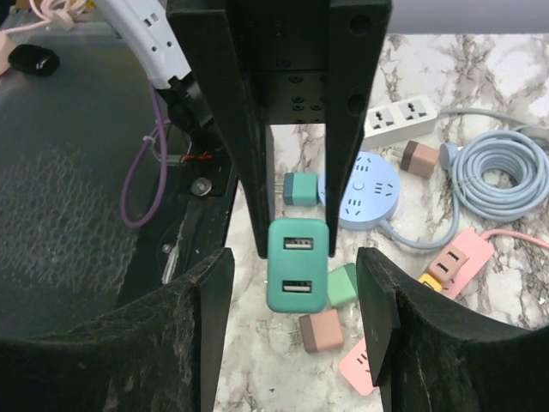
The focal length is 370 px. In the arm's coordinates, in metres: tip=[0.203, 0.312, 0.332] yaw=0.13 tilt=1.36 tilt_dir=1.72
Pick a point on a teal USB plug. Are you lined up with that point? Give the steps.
Teal USB plug: pixel (296, 235)
Going straight down, the gripper lands at: (298, 260)
Offset right in the picture ≈ -0.001 m
Offset up in the picture ≈ 0.010 m
Picture right, in the arm's axes = (cos(yaw), sin(yaw)) = (cos(0.13), sin(0.13)) = (0.992, 0.130)
Picture up, in the arm's axes = (-sin(yaw), cos(yaw)) = (-0.130, 0.992)
Move = offset right * picture right + offset up * picture up = -0.001 * (0.992, 0.130) + 0.010 * (-0.130, 0.992) = (-0.002, 0.010) m
Goal = tip + move = (0.203, 0.312) + (-0.002, 0.010) = (0.201, 0.322) m
Distance to move = sqrt((-0.002)^2 + 0.010^2) = 0.010 m
Lined up (within 0.02 m)? 0.010 < 0.02, so yes
